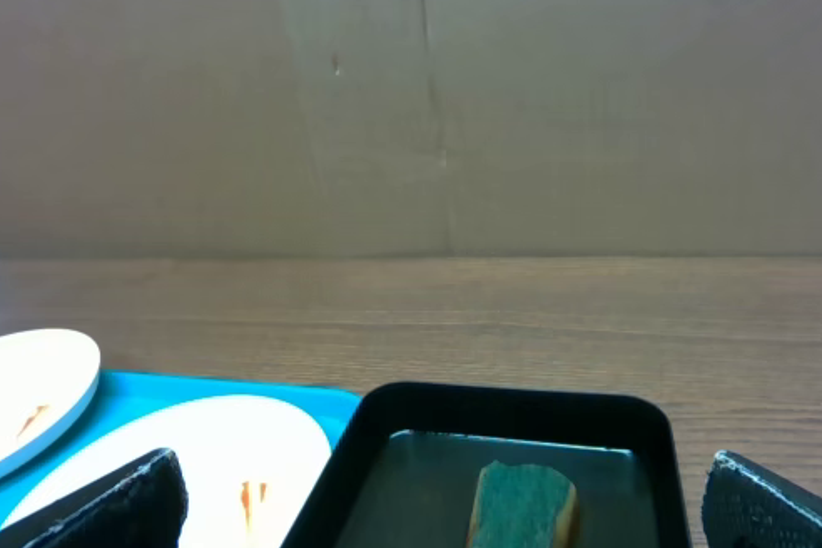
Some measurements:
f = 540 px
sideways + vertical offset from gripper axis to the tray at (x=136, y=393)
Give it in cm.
left: 25.6 and down: 20.1
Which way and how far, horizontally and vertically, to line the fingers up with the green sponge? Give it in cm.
right: 4.3 and down: 14.7
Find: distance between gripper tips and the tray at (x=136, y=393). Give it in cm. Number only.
43.9
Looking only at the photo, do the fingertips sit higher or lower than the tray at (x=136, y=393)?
lower
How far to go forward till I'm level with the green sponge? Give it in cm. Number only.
13.8
